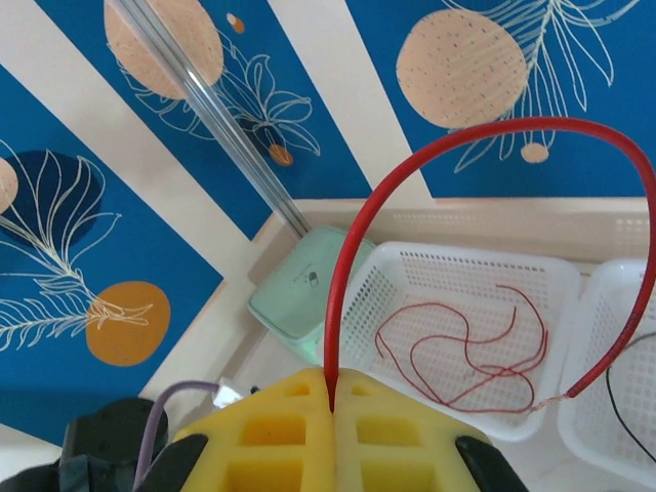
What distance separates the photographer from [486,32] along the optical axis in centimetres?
47.2

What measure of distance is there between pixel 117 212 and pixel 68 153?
0.123 metres

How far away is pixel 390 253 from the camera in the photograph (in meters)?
0.755

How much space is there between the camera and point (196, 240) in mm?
846

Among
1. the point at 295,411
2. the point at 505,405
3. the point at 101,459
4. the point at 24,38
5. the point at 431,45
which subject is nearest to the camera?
the point at 295,411

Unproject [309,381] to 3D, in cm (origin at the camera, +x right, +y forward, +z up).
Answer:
(-0.4, 8.3, -2.8)

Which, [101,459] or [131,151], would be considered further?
[131,151]

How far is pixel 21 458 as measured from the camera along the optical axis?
64.2 centimetres

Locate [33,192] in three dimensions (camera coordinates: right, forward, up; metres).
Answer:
(-0.462, 0.630, 0.085)

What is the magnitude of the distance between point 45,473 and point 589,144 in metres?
0.676

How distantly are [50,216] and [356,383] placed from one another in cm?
73.0

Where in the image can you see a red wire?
(352, 244)

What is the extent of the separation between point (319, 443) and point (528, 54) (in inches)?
21.15

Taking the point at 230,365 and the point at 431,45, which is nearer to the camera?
the point at 431,45

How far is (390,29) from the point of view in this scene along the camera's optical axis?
1.735 feet

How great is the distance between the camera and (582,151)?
0.530 m

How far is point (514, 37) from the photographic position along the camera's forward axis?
0.462 m

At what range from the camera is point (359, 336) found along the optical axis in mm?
720
